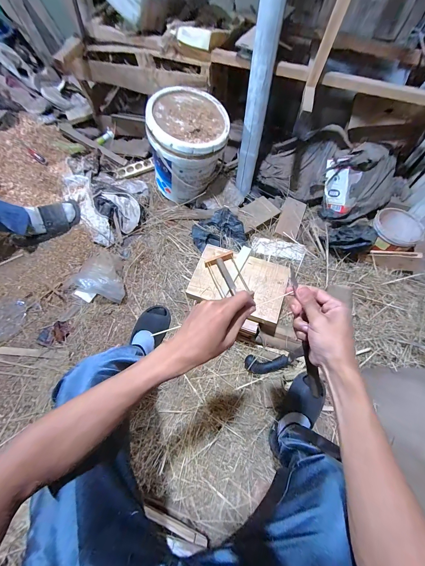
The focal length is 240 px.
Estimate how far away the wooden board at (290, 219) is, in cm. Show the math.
Edges: (296, 200), (284, 237)
Actual span ≈ 18.4 cm
Apparent span = √((296 − 284)² + (237 − 200)²) = 39 px
Distance from the camera = focal length × actual span / apparent span = 240 × 18.4 / 39 = 113.2 cm
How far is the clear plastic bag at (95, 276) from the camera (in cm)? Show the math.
Edges: (107, 250), (107, 300)
Actual span ≈ 18.2 cm
Apparent span = 300 − 250 = 50 px
Distance from the camera = focal length × actual span / apparent span = 240 × 18.2 / 50 = 87.4 cm
